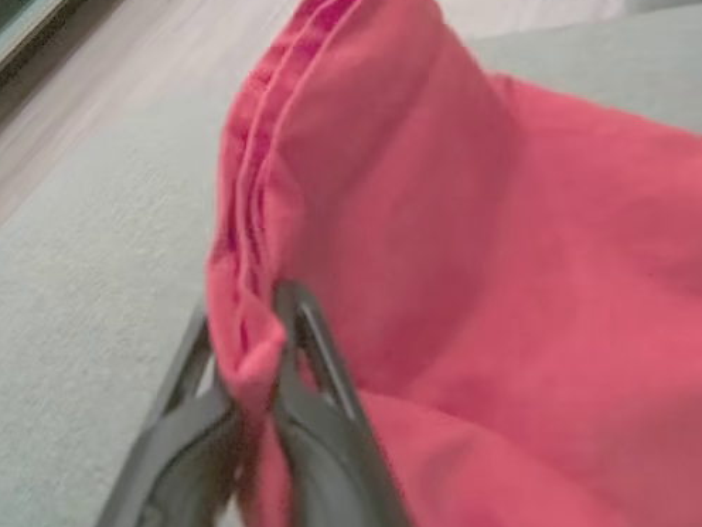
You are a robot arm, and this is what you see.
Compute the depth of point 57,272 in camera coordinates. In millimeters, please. about 386mm
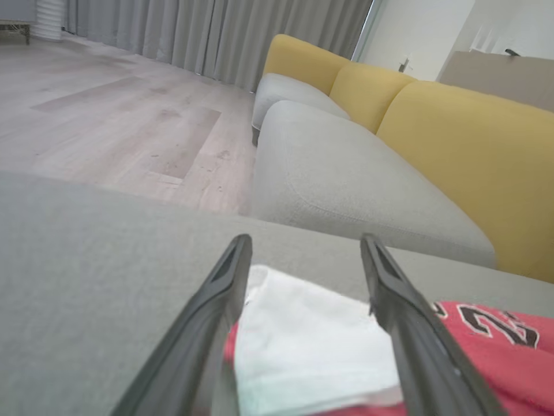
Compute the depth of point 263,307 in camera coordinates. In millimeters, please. about 202mm
